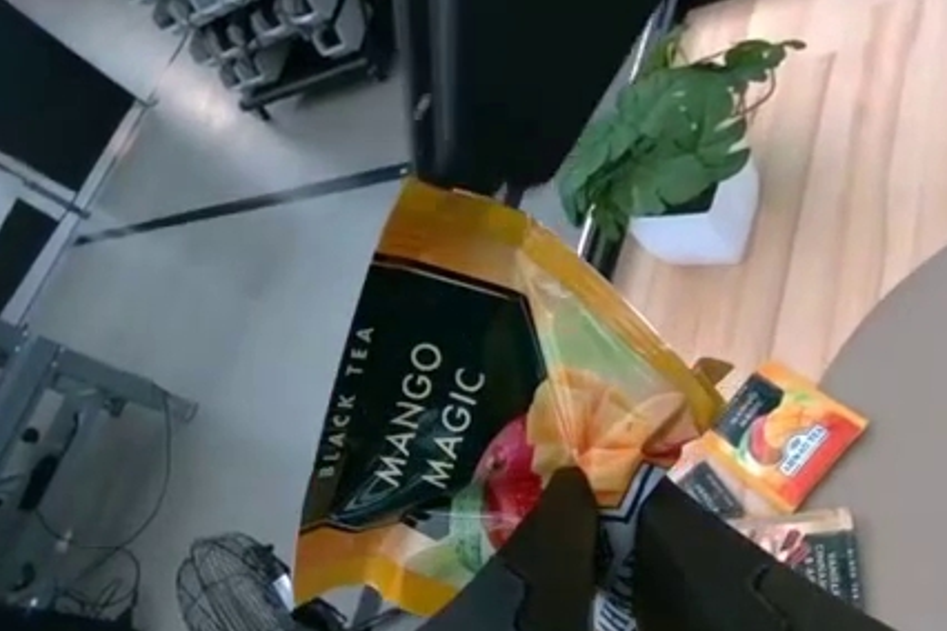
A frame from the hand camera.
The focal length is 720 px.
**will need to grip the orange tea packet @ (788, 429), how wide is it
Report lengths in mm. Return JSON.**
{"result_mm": 70}

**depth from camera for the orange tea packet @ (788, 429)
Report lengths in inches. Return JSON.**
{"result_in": 15.9}

